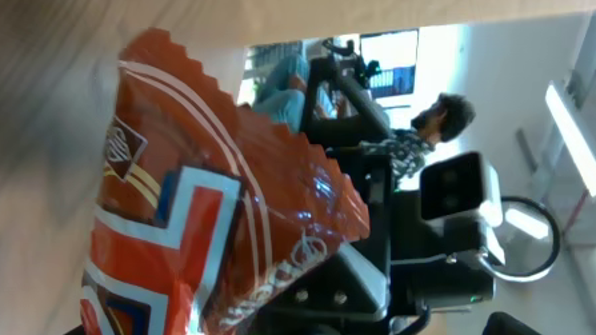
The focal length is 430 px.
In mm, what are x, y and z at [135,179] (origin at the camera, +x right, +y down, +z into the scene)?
(-30, 2, 79)

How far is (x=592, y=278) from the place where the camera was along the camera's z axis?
10.908 ft

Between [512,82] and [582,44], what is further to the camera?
[512,82]

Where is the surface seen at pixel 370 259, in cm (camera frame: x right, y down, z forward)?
(3.9, 5.0, 23.5)

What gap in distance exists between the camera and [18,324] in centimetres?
23.9

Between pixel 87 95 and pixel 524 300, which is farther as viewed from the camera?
pixel 524 300

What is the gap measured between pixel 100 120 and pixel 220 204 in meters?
0.29

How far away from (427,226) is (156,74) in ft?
0.68

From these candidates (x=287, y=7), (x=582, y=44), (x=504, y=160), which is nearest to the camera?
(x=287, y=7)

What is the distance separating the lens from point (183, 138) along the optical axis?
0.263ft

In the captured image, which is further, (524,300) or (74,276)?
(524,300)

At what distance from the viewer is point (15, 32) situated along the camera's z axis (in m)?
0.26

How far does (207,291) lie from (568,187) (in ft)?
13.52

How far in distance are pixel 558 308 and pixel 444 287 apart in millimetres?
3754

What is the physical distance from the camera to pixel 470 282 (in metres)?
0.30

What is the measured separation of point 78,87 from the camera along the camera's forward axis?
12.18 inches

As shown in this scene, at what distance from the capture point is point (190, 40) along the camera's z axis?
0.52 meters

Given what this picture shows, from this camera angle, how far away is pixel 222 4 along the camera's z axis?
25.98 inches

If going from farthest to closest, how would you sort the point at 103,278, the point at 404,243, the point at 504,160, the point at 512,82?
the point at 504,160 > the point at 512,82 > the point at 404,243 > the point at 103,278

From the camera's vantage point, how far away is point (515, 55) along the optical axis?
3.40 metres

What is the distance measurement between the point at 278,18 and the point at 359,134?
55.4 cm

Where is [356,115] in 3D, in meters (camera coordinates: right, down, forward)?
(0.038, -0.034, 0.282)

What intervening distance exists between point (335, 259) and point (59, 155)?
0.20 m
